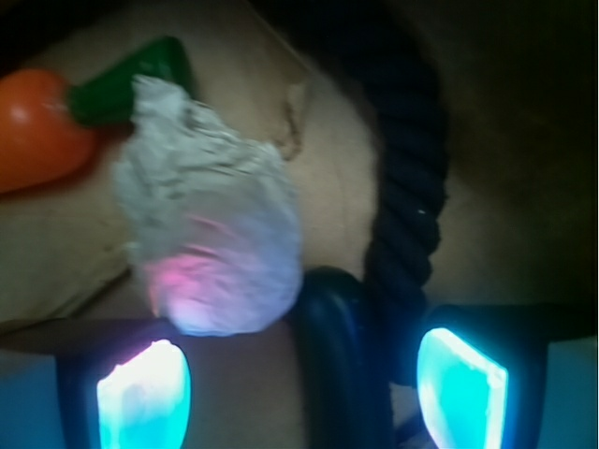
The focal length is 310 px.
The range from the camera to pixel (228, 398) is 0.10 m.
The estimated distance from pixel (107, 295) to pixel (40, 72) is 0.07 m.
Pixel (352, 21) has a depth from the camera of 0.08 m.
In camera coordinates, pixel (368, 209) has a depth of 0.09 m.
